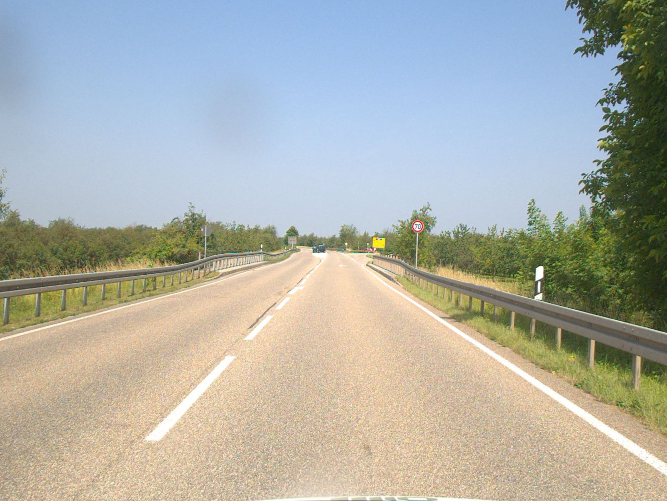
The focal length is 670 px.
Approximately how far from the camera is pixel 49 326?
1256 cm

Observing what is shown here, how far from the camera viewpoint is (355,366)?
29.1 ft

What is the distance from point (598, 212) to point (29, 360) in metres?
11.7

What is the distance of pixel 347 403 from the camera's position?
22.2 feet

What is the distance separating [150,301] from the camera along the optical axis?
61.3 feet

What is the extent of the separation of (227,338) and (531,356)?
4.97m

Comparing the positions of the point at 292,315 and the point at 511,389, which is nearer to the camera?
the point at 511,389

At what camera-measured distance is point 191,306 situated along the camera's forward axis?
17.5 metres

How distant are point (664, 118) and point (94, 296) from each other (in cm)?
1626

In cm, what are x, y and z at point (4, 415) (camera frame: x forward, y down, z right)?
(602, 138, -291)

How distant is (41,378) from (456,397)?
15.2 ft

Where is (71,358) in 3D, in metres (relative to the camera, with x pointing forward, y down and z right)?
(9.12, 1.38, -3.52)

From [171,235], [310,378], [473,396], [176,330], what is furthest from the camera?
[171,235]

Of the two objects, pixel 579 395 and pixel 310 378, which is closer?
pixel 579 395

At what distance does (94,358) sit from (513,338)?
21.8ft

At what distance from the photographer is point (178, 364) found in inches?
344

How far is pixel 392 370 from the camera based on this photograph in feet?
28.1

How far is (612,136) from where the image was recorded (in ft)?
36.6

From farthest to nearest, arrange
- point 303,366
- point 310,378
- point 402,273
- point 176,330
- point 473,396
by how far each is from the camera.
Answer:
1. point 402,273
2. point 176,330
3. point 303,366
4. point 310,378
5. point 473,396

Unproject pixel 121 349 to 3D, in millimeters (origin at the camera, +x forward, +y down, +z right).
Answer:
(9937, 1374, -3105)

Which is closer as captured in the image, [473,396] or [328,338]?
[473,396]

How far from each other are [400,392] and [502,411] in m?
1.22

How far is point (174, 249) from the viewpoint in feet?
213
